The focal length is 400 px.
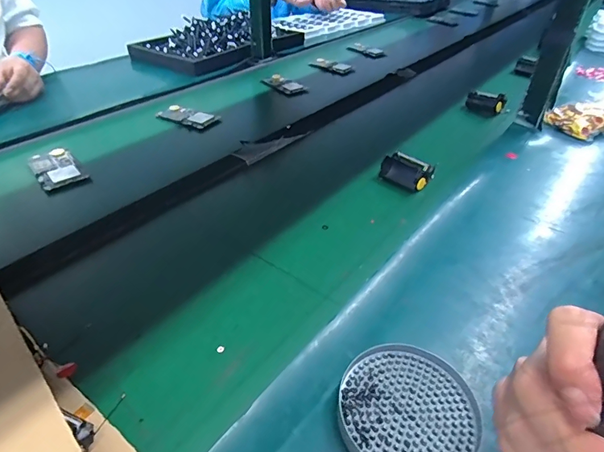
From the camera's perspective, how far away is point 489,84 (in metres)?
1.096

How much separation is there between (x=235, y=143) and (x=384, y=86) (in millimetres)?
413

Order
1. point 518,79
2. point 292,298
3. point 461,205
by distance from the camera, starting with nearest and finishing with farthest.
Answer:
point 292,298 → point 461,205 → point 518,79

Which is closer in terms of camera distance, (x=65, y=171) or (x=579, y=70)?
(x=65, y=171)

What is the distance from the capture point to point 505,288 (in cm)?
46.0

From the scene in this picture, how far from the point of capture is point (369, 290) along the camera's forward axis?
0.444 m

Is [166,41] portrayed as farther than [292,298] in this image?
Yes

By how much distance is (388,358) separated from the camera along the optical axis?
37.3 cm

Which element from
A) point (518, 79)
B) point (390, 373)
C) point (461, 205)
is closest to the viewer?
point (390, 373)

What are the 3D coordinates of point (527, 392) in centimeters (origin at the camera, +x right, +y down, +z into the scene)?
(10.7, 7.9, 19.1)

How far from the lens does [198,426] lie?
33.7 cm

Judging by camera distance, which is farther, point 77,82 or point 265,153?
point 77,82

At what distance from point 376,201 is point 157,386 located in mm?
384

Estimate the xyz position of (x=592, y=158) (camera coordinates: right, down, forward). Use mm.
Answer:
(506, -117, 702)

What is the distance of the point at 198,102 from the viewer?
0.968m

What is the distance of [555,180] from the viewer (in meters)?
0.641

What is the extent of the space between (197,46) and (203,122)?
368 millimetres

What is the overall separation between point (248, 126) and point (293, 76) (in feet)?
0.592

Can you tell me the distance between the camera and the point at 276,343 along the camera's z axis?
39.7 centimetres

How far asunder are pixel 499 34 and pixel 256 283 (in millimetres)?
1424

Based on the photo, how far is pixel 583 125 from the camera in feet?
2.472

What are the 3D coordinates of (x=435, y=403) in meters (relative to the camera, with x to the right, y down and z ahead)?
(0.113, 0.151, 0.343)

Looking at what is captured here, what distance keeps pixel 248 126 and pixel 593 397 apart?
1.044 metres
